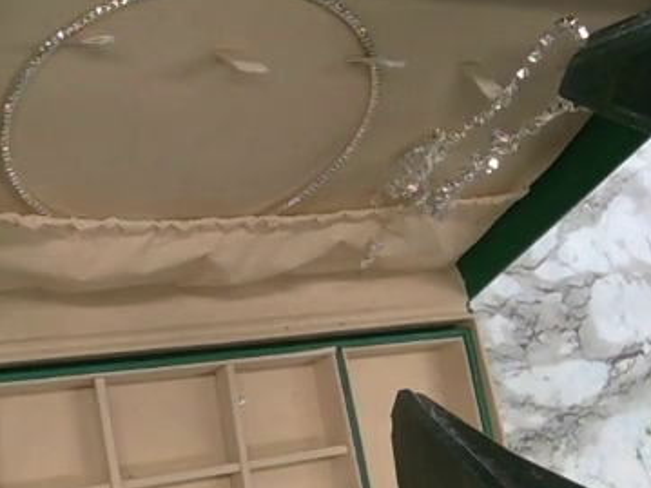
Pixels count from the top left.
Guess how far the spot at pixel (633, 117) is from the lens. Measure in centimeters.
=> Approximately 20.8 cm
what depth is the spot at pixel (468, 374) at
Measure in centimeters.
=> Approximately 35.2 cm
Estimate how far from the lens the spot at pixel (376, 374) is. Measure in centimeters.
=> Approximately 34.6 cm
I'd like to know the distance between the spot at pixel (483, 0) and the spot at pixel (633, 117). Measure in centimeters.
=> Approximately 5.0 cm
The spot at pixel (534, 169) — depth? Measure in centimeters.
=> Approximately 31.1 cm
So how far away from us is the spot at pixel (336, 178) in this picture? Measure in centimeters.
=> Approximately 27.4 cm
